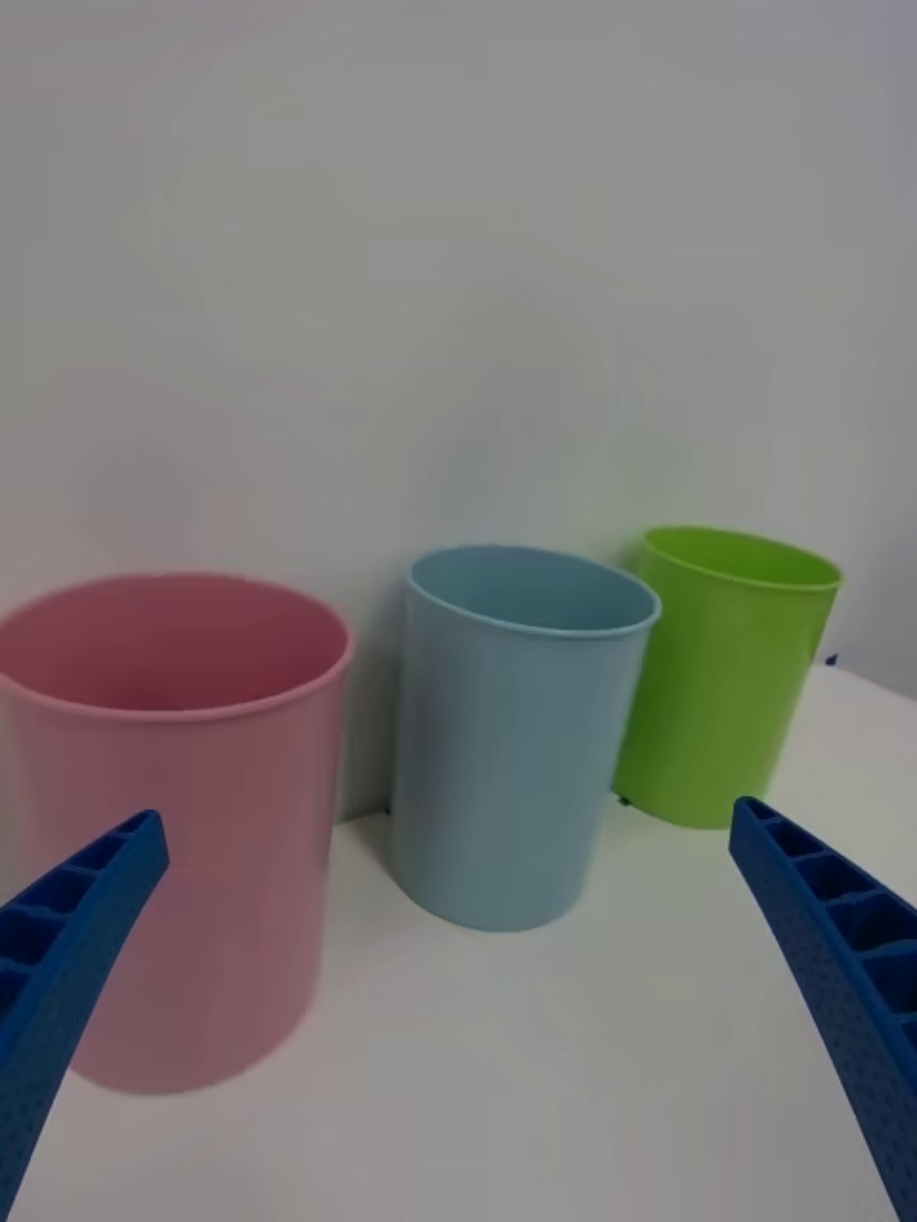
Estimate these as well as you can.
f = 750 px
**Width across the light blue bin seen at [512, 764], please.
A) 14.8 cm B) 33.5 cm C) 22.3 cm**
A

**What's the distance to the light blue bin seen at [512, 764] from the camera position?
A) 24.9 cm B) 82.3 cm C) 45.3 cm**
C

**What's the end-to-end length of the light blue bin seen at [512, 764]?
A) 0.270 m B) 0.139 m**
A

